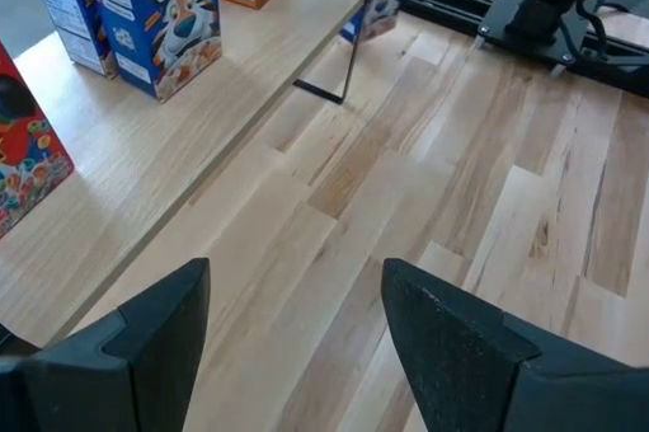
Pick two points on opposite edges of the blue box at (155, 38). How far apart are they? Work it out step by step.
Real span ≈ 8.2 cm
Edge pixels: (108, 38), (220, 38)
Span in the image = 220 - 108 = 112 px
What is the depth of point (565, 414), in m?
0.050
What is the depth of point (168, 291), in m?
0.083
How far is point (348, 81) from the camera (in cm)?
52.8
